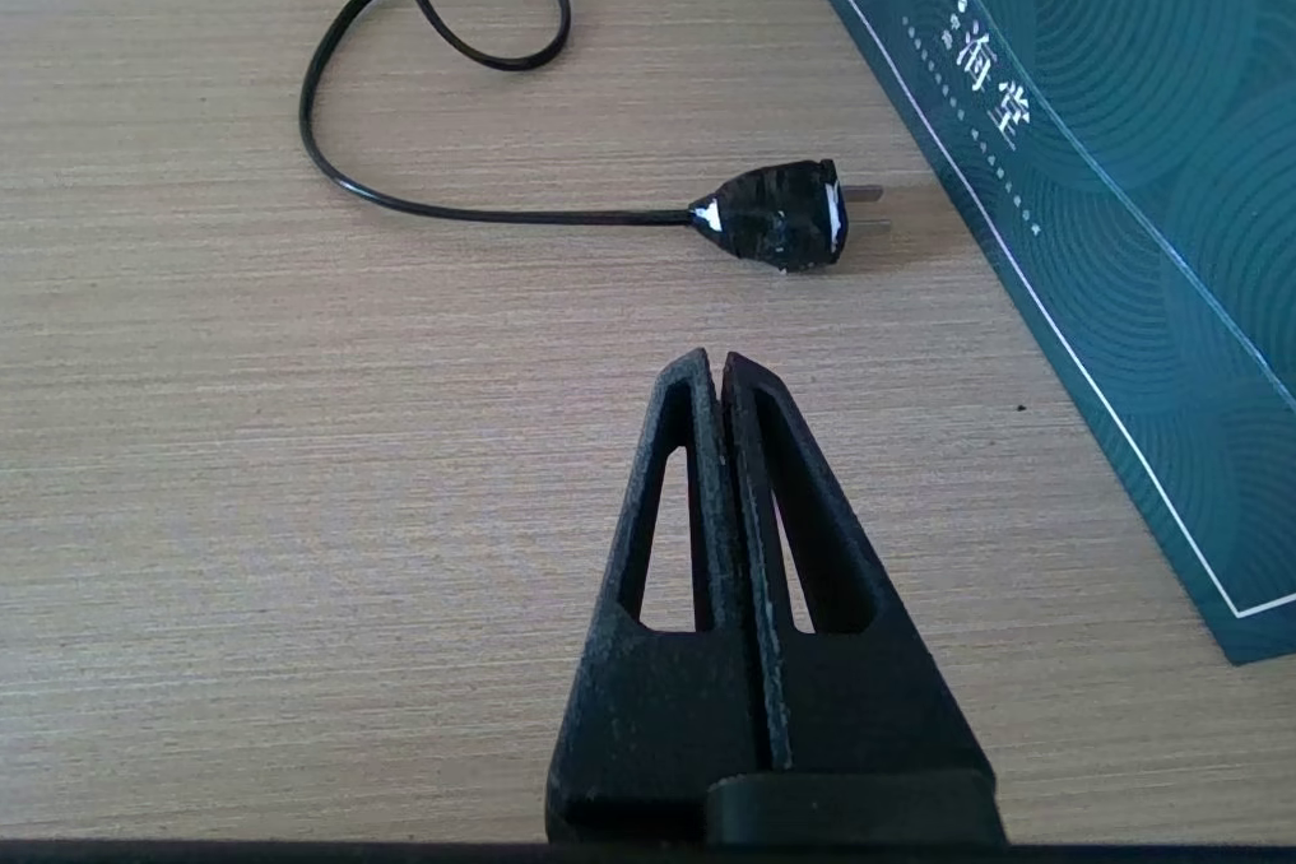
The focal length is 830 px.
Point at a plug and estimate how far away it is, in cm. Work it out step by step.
Position in the image: (772, 216)
Edge pixels: (778, 166), (797, 270)
Apparent size = √((797 - 778)² + (270 - 166)²) = 106 px
Real size ≈ 2.9 cm
Distance from the camera = focal length × real size / apparent size = 830 × 2.9 / 106 = 22.7 cm
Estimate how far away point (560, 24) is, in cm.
28.0
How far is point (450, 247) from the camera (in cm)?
24.2
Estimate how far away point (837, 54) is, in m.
0.278
